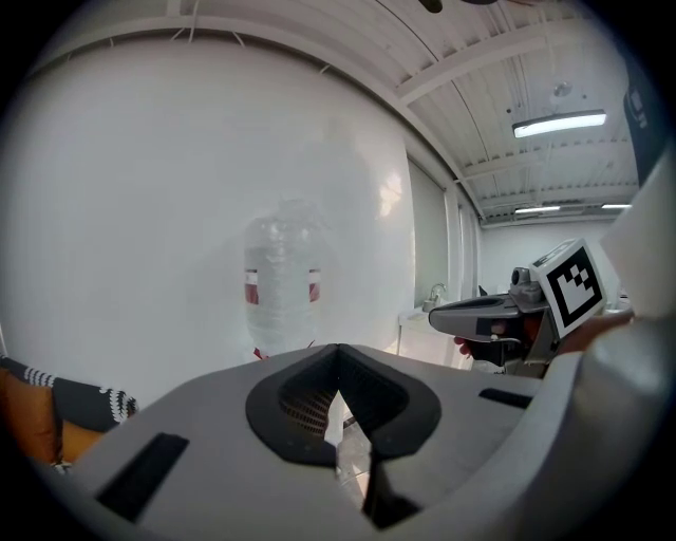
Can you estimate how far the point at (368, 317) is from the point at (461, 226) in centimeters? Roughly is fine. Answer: 302
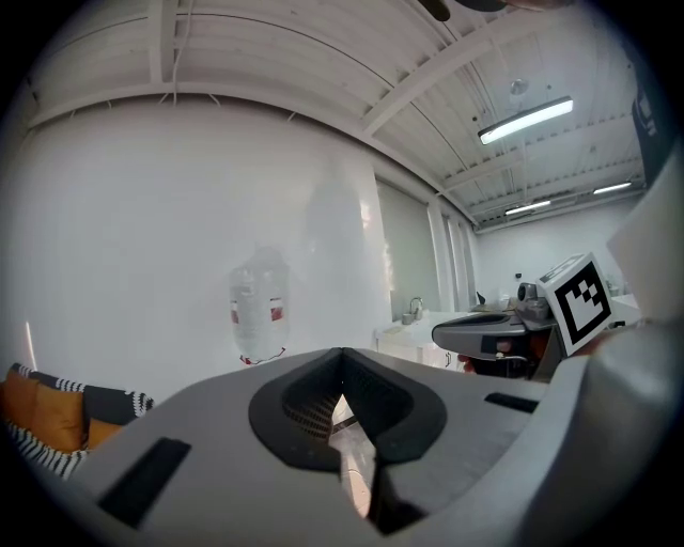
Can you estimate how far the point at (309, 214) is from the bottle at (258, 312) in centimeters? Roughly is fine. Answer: 78
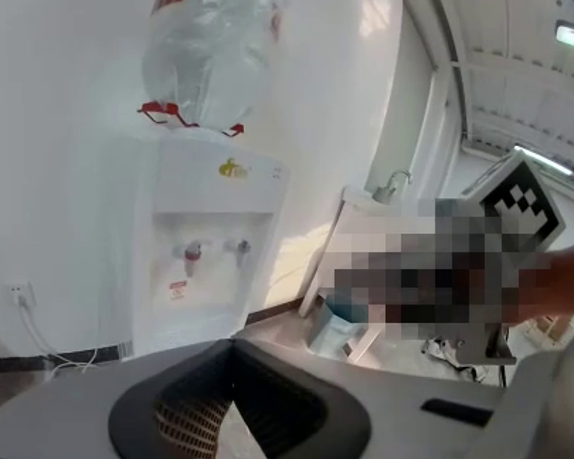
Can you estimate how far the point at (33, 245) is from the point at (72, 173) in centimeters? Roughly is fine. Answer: 22
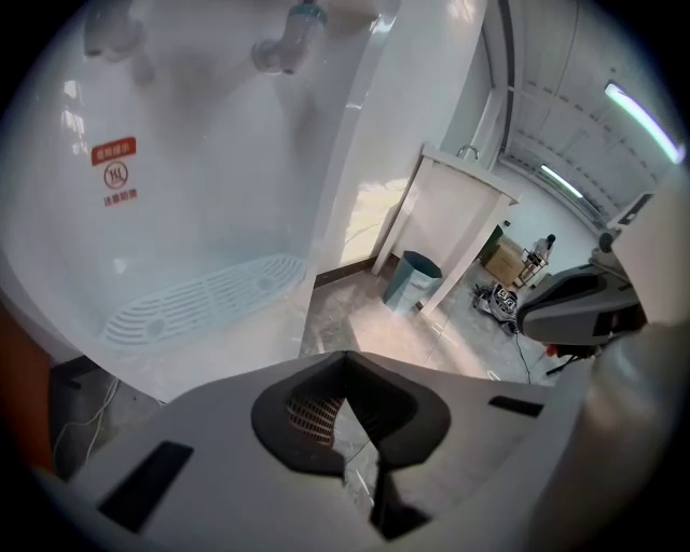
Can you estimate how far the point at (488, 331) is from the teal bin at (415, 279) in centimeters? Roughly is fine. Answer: 94
